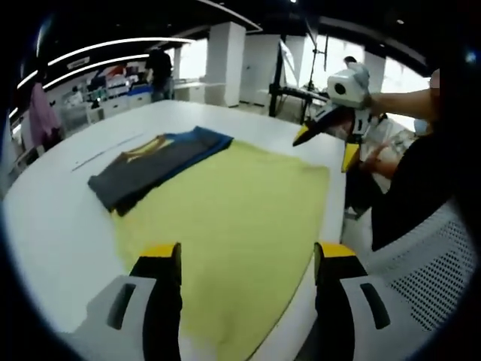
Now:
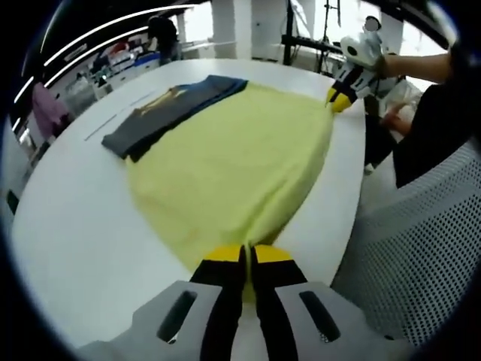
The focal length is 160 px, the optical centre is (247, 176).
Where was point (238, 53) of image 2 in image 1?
[227, 96]
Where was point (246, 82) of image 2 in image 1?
[232, 139]
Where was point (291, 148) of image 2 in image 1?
[273, 220]
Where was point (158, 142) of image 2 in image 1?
[144, 199]
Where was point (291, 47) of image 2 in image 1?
[278, 97]
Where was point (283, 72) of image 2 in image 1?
[268, 126]
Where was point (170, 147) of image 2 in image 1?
[155, 208]
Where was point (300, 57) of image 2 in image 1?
[285, 105]
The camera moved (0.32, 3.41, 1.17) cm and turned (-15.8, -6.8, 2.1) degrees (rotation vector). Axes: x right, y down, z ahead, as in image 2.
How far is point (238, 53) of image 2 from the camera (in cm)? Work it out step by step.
In image 1: (227, 96)
Lens distortion: too large to triangulate
Depth: about 319.0 cm
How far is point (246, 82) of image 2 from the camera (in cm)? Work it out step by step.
In image 1: (232, 139)
Lens distortion: too large to triangulate
Depth: about 32.7 cm
